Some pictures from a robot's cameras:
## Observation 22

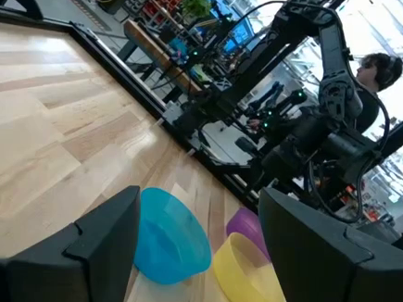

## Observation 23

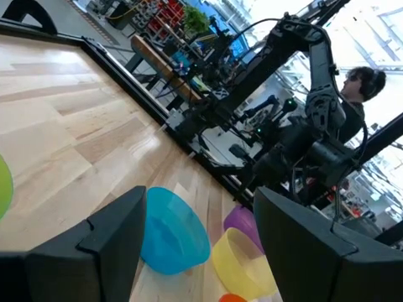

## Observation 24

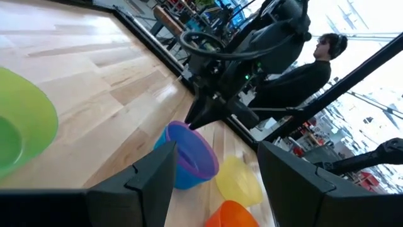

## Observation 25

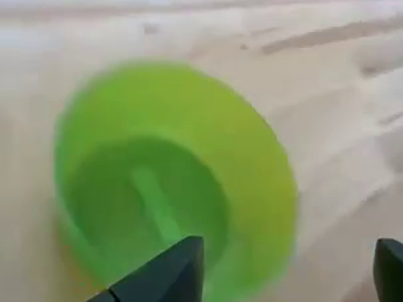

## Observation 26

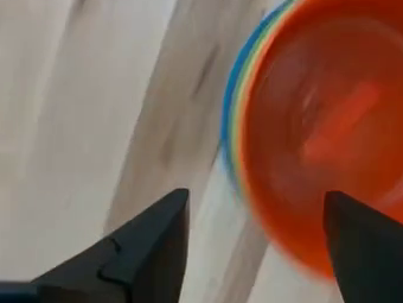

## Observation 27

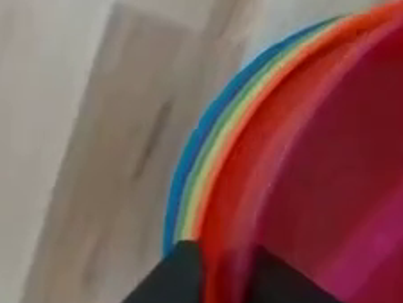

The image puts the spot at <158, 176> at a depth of 18 centimeters.
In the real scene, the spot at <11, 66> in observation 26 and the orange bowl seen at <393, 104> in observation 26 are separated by 18 centimeters, point to point.
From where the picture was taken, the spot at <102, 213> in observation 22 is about 8 centimeters away.
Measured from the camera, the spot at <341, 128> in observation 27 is 14 centimeters away.
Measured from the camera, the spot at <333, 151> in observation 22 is 51 centimeters away.
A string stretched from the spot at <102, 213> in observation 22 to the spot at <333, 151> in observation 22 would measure 49 centimeters.
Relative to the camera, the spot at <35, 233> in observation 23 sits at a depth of 24 centimeters.
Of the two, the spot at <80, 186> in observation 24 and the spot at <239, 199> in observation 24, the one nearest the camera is the spot at <80, 186> in observation 24.
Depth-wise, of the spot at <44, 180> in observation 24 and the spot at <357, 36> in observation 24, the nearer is the spot at <44, 180> in observation 24.
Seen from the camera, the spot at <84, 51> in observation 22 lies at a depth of 70 centimeters.
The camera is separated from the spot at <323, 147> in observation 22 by 52 centimeters.
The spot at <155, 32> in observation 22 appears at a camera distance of 218 centimeters.
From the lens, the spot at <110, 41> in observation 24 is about 52 centimeters away.
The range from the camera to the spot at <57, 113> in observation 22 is 42 centimeters.
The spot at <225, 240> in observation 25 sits 24 centimeters from the camera.
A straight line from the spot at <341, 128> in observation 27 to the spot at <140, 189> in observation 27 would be 7 centimeters long.
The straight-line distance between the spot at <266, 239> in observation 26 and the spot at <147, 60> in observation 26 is 11 centimeters.
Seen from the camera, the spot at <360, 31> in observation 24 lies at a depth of 363 centimeters.
